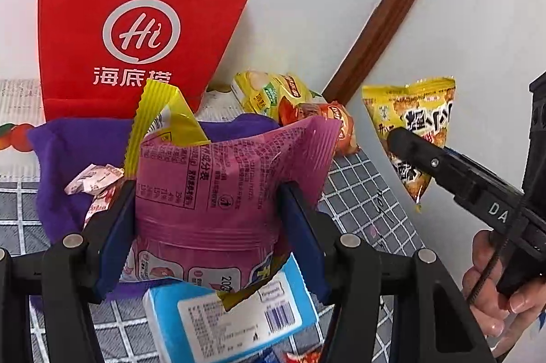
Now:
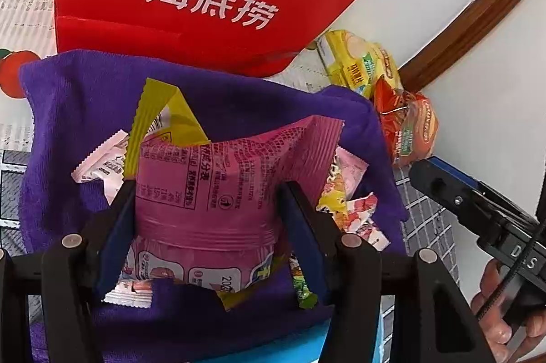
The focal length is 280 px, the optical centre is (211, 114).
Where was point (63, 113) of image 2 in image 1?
[56, 153]
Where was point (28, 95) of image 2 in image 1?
[33, 147]
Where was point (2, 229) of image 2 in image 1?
[25, 227]
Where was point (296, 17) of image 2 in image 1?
[183, 75]
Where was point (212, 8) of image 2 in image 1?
[132, 81]
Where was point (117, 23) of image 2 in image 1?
[80, 99]
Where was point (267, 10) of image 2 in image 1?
[165, 75]
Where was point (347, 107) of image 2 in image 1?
[251, 126]
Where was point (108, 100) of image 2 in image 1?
[81, 145]
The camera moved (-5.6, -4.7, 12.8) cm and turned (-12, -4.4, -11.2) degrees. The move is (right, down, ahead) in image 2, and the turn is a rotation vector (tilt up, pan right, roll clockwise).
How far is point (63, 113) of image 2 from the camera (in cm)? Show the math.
In image 1: (56, 153)
Lens distortion: too large to triangulate
Depth by eye ~ 16.3 cm
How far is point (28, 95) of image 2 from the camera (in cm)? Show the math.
In image 1: (33, 147)
Lens distortion: too large to triangulate
Depth by eye ~ 16.4 cm
